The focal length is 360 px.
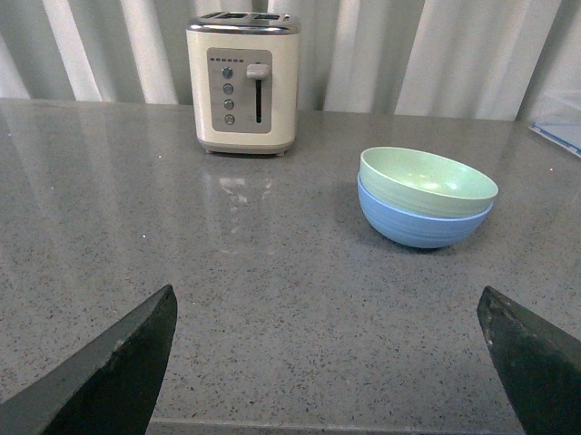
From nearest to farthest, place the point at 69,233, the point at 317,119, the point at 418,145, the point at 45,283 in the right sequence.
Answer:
the point at 45,283 < the point at 69,233 < the point at 418,145 < the point at 317,119

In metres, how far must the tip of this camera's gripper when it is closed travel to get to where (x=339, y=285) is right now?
0.226

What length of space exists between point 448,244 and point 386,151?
0.127 meters

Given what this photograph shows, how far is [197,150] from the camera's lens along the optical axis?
584 mm

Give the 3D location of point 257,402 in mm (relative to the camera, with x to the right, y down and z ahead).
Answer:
(-21, 114, 227)

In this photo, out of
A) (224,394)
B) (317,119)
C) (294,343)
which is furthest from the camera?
(317,119)

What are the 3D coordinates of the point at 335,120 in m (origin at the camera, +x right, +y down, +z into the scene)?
(0.094, -0.213, 0.756)

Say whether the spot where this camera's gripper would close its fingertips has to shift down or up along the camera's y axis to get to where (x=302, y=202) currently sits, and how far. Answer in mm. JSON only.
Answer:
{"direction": "up", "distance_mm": 46}

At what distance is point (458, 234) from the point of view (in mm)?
340

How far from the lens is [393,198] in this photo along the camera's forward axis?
33.4 cm

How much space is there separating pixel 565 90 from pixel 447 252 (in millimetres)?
629

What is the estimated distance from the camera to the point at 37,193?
451 mm

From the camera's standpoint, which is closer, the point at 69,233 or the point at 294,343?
the point at 294,343

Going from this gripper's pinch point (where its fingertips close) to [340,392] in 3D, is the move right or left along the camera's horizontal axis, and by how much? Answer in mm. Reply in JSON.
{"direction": "right", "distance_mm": 24}

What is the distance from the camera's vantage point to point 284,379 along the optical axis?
241mm

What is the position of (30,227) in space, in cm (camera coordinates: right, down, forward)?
(-28.0, 0.5, 38.6)

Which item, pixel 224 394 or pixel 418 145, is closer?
pixel 224 394

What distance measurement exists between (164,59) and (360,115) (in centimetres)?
43.1

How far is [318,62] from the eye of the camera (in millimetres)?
748

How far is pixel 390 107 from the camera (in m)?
0.798

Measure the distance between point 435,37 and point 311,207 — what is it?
504 mm

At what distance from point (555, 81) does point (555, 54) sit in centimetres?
5.1

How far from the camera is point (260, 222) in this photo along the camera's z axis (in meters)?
0.408

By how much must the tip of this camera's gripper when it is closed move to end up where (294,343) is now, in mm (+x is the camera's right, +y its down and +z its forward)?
(-6, 67, 165)

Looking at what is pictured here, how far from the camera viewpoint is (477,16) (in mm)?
686

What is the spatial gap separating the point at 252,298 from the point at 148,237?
0.144 metres

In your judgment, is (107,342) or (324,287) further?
(324,287)
